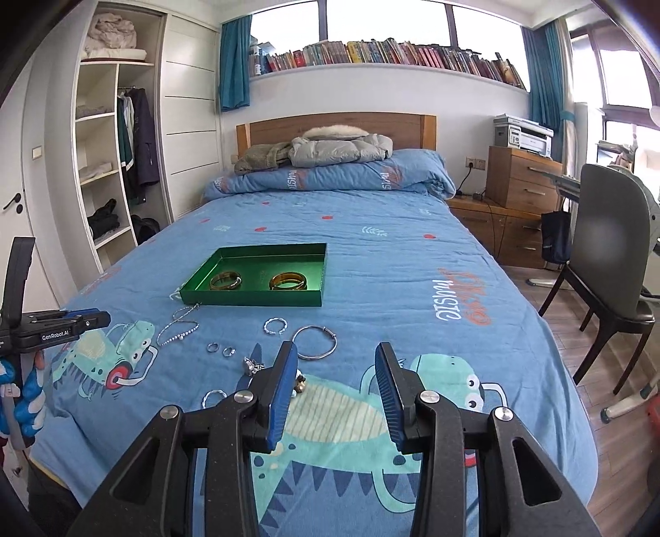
**Question:** How far away from the viewer does point (x=209, y=271) sit in m? Leave out the unit.
**Answer:** 0.6

**Question:** Distance, point (x=209, y=271) to point (x=186, y=106) in m? Leave out the unit.
**Answer:** 1.7

**Question:** distance camera point (x=229, y=282)
(in m) Leave out the unit.
**Answer:** 0.5

